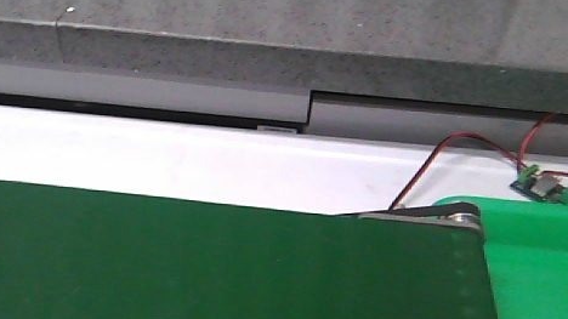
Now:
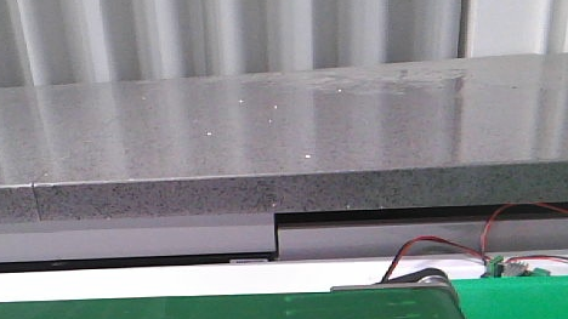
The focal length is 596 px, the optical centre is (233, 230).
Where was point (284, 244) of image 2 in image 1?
[317, 117]
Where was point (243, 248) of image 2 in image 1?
[273, 114]
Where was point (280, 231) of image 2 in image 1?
[315, 104]
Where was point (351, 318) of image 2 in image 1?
[376, 255]
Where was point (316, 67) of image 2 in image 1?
out of view
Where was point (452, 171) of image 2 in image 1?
[512, 72]
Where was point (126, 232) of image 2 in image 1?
[154, 83]
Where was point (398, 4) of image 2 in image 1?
out of view
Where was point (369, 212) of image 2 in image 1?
[413, 98]
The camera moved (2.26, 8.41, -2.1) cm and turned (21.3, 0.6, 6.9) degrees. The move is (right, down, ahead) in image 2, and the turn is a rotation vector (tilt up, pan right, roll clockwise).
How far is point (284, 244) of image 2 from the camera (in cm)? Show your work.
Same point in image 1: (317, 117)
Lens distortion: small
Without the rotation = (317, 117) rotated by (-21.3, -0.6, -6.9) degrees = (310, 332)
Disparity in y = 332 - 244 = 88 px
Pixels from centre = 332 - 230 = 102 px
Depth = (focal length * move down - pixels from centre * move ahead) / disparity = (596 * 8.41 - 102 * (-2.1)) / 88 = (5012.36 - (-214.2)) / 88 = 5226.56 / 88 = 59.4 cm
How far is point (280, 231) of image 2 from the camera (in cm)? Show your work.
Same point in image 1: (315, 104)
Lens distortion: small
Without the rotation = (315, 104) rotated by (-21.3, -0.6, -6.9) degrees = (306, 319)
Disparity in y = 319 - 231 = 88 px
Pixels from centre = 319 - 230 = 89 px
Depth = (focal length * move down - pixels from centre * move ahead) / disparity = (596 * 8.41 - 89 * (-2.1)) / 88 = (5012.36 - (-186.9)) / 88 = 5199.26 / 88 = 59.1 cm
